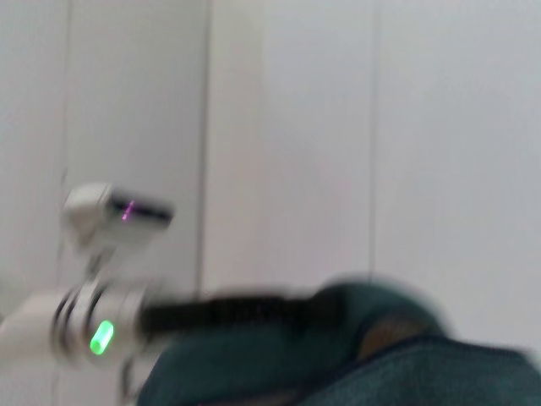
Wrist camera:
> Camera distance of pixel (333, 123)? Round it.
85 cm
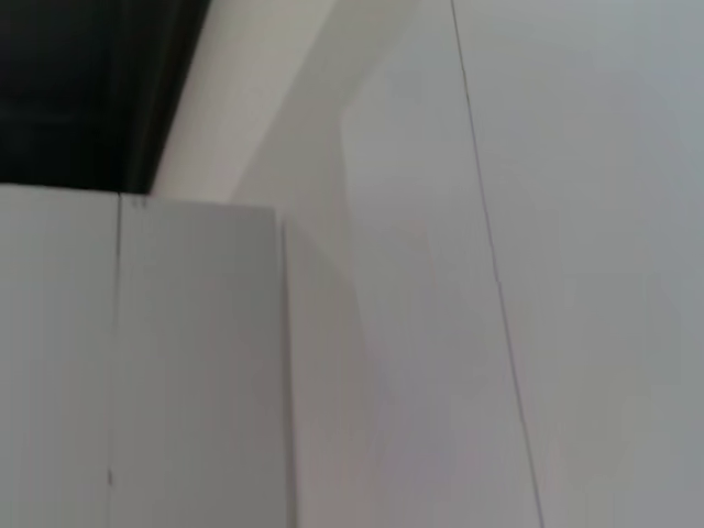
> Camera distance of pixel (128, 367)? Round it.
141 cm
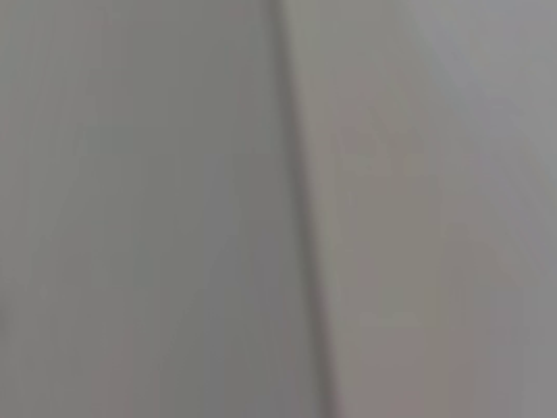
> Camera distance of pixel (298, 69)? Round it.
151 cm
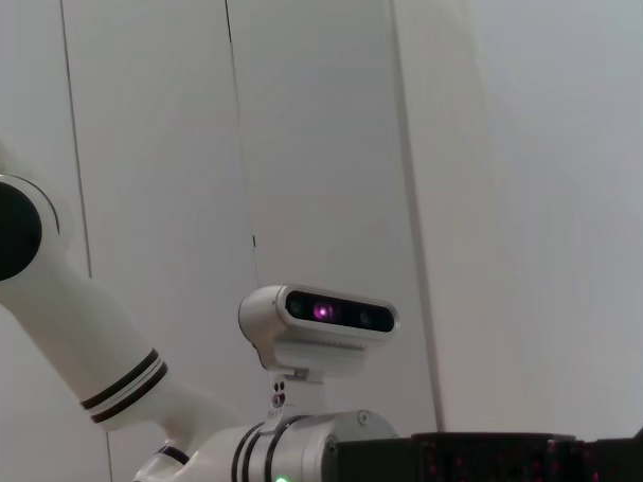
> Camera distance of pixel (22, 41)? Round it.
144 cm
